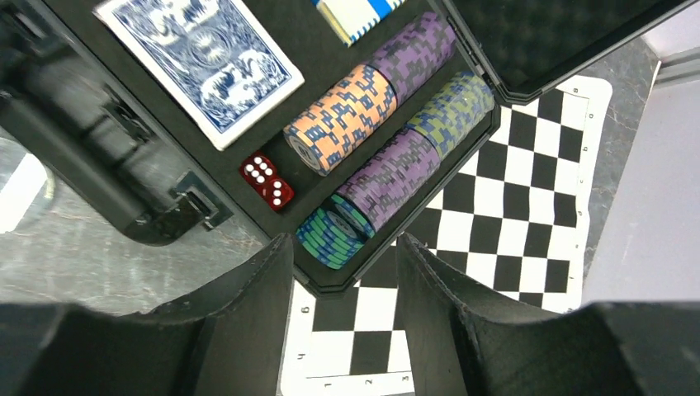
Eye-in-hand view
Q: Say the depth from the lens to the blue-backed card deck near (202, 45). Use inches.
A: 7.7 in
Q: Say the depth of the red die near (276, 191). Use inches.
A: 8.8 in
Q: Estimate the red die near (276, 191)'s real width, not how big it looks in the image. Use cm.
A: 1.7 cm
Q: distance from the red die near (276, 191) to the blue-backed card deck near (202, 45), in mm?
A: 91 mm
